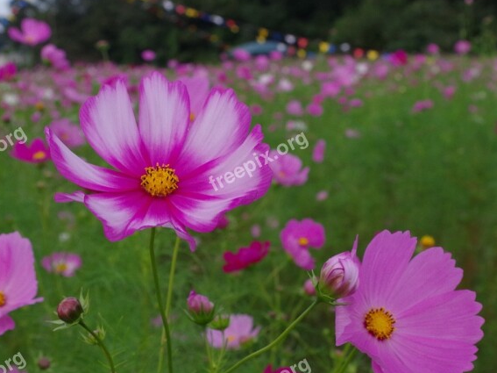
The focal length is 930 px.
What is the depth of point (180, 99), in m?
0.330
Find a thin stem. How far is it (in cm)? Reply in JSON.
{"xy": [253, 354], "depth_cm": 29.3}
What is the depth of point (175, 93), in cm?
32.9
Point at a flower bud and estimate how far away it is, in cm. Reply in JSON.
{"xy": [340, 274], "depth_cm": 30.6}
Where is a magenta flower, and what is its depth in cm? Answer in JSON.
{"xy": [163, 158], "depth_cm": 33.5}
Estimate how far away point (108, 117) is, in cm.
32.4
